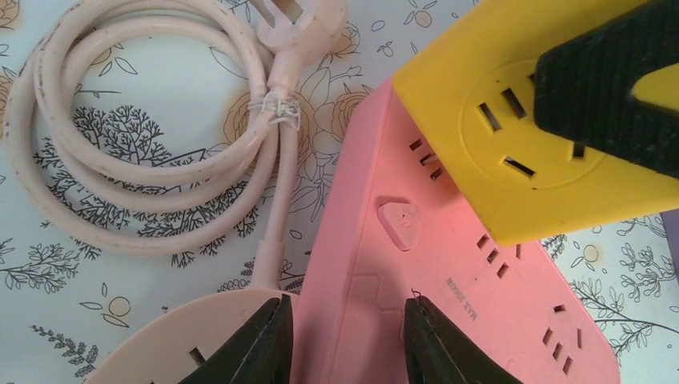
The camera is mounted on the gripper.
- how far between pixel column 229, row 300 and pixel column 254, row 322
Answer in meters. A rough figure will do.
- The 3D distance between pixel column 229, row 300 and pixel column 254, row 322 comes to 0.03 m.
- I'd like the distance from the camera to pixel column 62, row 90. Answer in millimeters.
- In this image, the depth of pixel column 62, row 90 is roughly 133 mm.
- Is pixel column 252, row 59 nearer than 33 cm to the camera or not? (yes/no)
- yes
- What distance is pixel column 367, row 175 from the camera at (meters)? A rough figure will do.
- Pixel column 367, row 175 appears at a camera distance of 0.10 m.
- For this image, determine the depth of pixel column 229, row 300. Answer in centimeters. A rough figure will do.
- The depth of pixel column 229, row 300 is 10 cm.
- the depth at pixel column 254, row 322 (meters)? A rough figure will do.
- In camera coordinates, pixel column 254, row 322 has a depth of 0.08 m.
